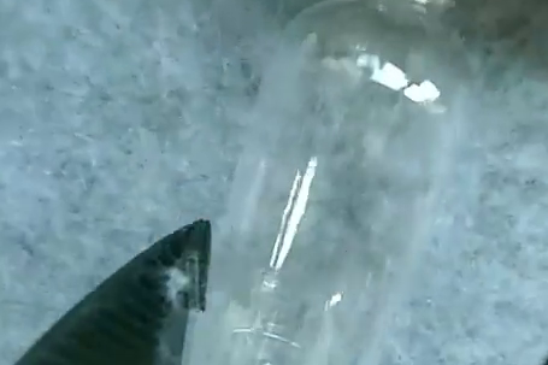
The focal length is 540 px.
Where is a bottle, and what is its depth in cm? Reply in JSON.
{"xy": [355, 122], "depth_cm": 13.1}
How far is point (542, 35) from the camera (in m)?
0.123
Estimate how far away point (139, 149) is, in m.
0.138
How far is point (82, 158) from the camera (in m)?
0.140
